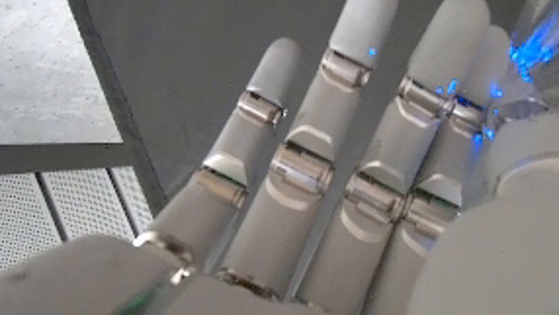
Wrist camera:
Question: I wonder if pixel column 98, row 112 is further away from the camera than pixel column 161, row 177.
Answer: Yes

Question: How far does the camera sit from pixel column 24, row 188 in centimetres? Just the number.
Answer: 118.0

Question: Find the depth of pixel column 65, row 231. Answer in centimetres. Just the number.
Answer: 118.1

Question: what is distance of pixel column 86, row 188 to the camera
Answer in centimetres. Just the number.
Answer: 129.2

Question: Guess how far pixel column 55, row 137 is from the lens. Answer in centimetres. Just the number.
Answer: 126.5

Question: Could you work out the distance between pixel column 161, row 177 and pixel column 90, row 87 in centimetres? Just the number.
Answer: 70.2

